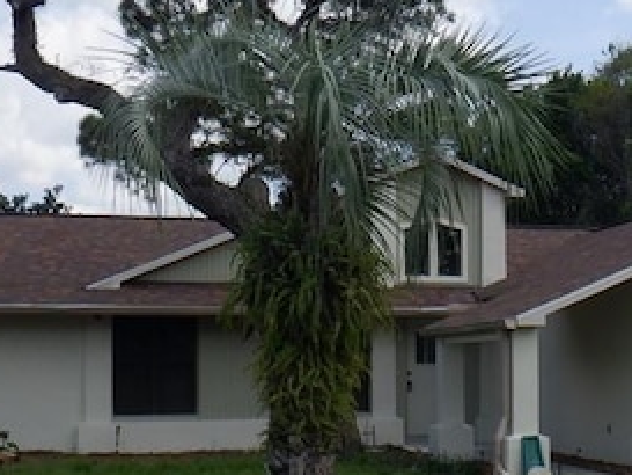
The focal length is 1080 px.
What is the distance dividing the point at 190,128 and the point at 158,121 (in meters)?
0.63

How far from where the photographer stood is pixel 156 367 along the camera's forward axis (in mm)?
18520

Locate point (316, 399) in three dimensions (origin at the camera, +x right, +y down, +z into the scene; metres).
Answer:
(0.00, 1.23, 8.17)

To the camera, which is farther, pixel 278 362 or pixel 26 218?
pixel 26 218

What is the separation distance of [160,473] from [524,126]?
322 inches

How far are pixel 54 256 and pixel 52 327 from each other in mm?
1928

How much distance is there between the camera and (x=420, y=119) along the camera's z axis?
26.7ft

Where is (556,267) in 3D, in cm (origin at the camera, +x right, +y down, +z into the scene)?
(385, 48, 1711)

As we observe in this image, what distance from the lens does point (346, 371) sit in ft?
27.3

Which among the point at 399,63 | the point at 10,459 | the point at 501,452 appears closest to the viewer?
the point at 399,63

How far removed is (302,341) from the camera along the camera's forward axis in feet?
27.1

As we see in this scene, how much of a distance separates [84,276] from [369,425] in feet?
17.8

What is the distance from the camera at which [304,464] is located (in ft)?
27.0

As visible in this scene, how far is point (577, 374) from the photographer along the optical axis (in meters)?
16.6

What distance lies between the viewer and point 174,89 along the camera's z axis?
8.44m

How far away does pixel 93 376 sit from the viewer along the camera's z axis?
1809 centimetres

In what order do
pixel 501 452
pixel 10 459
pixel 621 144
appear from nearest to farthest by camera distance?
pixel 501 452
pixel 10 459
pixel 621 144

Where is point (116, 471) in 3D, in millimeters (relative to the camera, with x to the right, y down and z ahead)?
(-2684, 3166, 14706)

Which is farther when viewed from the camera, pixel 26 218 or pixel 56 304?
pixel 26 218

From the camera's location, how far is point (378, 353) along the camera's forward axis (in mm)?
18966

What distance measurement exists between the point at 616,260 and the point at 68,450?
9.33 metres

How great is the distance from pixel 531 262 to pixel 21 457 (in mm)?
9754

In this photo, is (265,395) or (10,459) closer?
(265,395)
